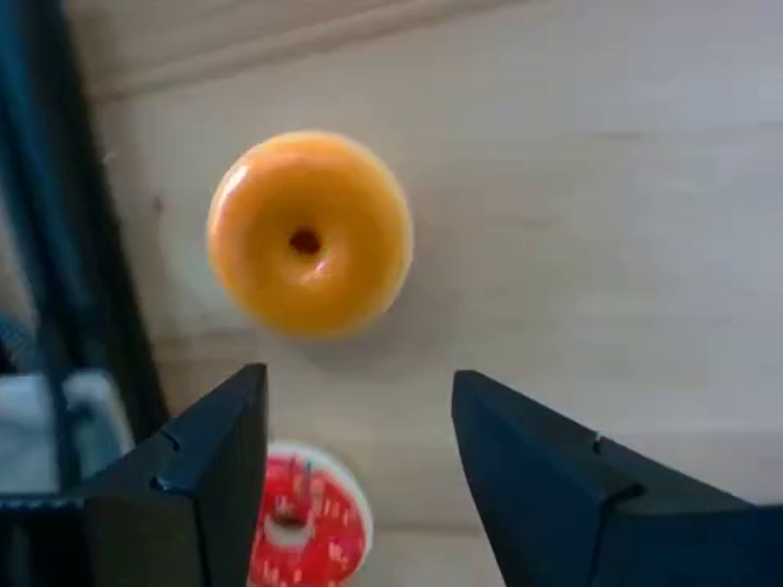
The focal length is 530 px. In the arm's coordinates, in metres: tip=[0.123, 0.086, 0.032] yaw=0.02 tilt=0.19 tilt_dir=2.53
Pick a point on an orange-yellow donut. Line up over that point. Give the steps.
Orange-yellow donut: pixel (310, 232)
Going straight down, the gripper lands at: (378, 334)
Error right in the image ≈ -0.015 m
Error up in the image ≈ 0.030 m
Image right, in the arm's axes = (cos(yaw), sin(yaw)) = (cos(0.02), sin(0.02)) = (1.000, 0.020)
Image up, in the arm's axes = (-sin(yaw), cos(yaw)) = (-0.020, 1.000)
Move = error right × image right + error up × image up = -0.015 × (1.000, 0.020) + 0.030 × (-0.020, 1.000) = (-0.016, 0.030) m
New position = tip + move = (0.123, 0.086) + (-0.016, 0.030) = (0.107, 0.116) m
Distance to move = √((-0.016)² + 0.030²) = 0.034 m
Lined up before moving (within 0.02 m)? 0.034 ≥ 0.02, so no
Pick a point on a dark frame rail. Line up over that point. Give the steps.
Dark frame rail: pixel (56, 245)
Going straight down, the gripper lands at: (378, 334)
Error right in the image ≈ -0.087 m
Error up in the image ≈ 0.025 m
Image right, in the arm's axes = (cos(yaw), sin(yaw)) = (cos(0.02), sin(0.02)) = (1.000, 0.020)
Image up, in the arm's axes = (-sin(yaw), cos(yaw)) = (-0.020, 1.000)
Move = error right × image right + error up × image up = -0.087 × (1.000, 0.020) + 0.025 × (-0.020, 1.000) = (-0.087, 0.023) m
New position = tip + move = (0.123, 0.086) + (-0.087, 0.023) = (0.036, 0.109) m
Distance to move = √((-0.087)² + 0.023²) = 0.090 m
Lined up before moving (within 0.02 m)? 0.090 ≥ 0.02, so no
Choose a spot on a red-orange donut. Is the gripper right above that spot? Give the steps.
Red-orange donut: pixel (307, 520)
Going straight down, the gripper lands at: (378, 334)
Error right in the image ≈ -0.018 m
Error up in the image ≈ -0.054 m
Image right, in the arm's axes = (cos(yaw), sin(yaw)) = (cos(0.02), sin(0.02)) = (1.000, 0.020)
Image up, in the arm's axes = (-sin(yaw), cos(yaw)) = (-0.020, 1.000)
Move = error right × image right + error up × image up = -0.018 × (1.000, 0.020) + (-0.054) × (-0.020, 1.000) = (-0.017, -0.054) m
New position = tip + move = (0.123, 0.086) + (-0.017, -0.054) = (0.106, 0.032) m
Distance to move = √((-0.017)² + (-0.054)²) = 0.057 m
Lined up (within 0.02 m)? 0.057 ≥ 0.02, so no
